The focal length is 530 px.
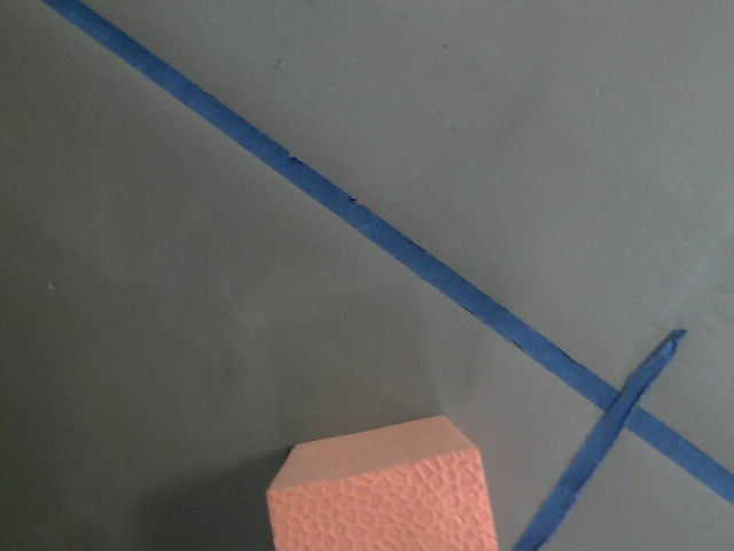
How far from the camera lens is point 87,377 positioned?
209mm

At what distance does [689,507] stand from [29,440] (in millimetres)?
257

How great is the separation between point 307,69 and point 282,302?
0.098 m

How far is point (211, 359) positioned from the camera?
0.690 ft

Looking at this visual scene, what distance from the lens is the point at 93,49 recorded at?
22.4 centimetres

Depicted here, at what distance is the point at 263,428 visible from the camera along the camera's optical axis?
0.208 meters

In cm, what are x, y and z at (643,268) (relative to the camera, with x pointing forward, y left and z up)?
(21.5, -11.2, 0.4)

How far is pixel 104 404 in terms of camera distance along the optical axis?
0.683ft

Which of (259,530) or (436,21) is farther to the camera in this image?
(436,21)

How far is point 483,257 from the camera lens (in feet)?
0.706

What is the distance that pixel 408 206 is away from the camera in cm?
21.7

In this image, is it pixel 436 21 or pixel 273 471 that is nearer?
pixel 273 471

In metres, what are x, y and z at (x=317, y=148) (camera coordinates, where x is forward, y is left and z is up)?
(0.220, 0.021, 0.054)

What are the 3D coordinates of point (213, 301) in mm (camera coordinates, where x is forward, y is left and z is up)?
(213, 61, -9)

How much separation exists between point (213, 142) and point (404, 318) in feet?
0.349

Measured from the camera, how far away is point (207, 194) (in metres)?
0.218

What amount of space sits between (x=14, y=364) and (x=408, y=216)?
0.548 ft

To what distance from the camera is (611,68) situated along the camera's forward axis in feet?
0.736

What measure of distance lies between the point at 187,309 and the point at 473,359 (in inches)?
4.53

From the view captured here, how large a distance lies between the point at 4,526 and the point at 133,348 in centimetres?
8.3
